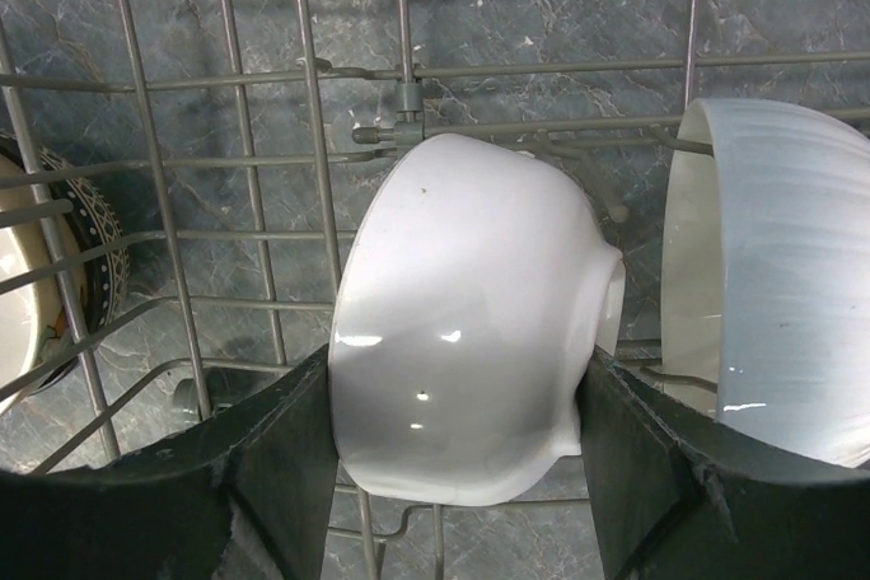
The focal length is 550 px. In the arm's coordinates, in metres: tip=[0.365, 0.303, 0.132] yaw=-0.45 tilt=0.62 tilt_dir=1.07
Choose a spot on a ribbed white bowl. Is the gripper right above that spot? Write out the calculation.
Ribbed white bowl: at (822, 277)
Going straight down, the gripper lands at: (462, 353)
Offset right in the picture ≈ 0.078 m
Offset up in the picture ≈ 0.028 m
Picture right, in the arm's axes = (cos(yaw), sin(yaw)) = (cos(-0.45), sin(-0.45)) = (0.900, -0.435)
Picture up, in the arm's axes = (-sin(yaw), cos(yaw)) = (0.435, 0.900)
Move = offset right * picture right + offset up * picture up = 0.078 * (0.900, -0.435) + 0.028 * (0.435, 0.900) = (0.082, -0.009) m
Target = tip + move = (0.365, 0.303) + (0.082, -0.009) = (0.447, 0.294) m
Distance to move = sqrt(0.082^2 + (-0.009)^2) = 0.082 m
Lined up (within 0.02 m)? 0.082 >= 0.02, so no
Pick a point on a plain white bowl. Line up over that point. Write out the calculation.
Plain white bowl: at (466, 314)
Going straight down, the gripper lands at: (462, 353)
Offset right in the picture ≈ 0.000 m
Offset up in the picture ≈ 0.020 m
Picture right, in the arm's axes = (cos(yaw), sin(yaw)) = (cos(-0.45), sin(-0.45)) = (0.900, -0.435)
Picture up, in the arm's axes = (-sin(yaw), cos(yaw)) = (0.435, 0.900)
Move = offset right * picture right + offset up * picture up = 0.000 * (0.900, -0.435) + 0.020 * (0.435, 0.900) = (0.009, 0.018) m
Target = tip + move = (0.365, 0.303) + (0.009, 0.018) = (0.374, 0.321) m
Distance to move = sqrt(0.009^2 + 0.018^2) = 0.02012 m
Already lined up (within 0.02 m)? 0.02012 >= 0.02, so no
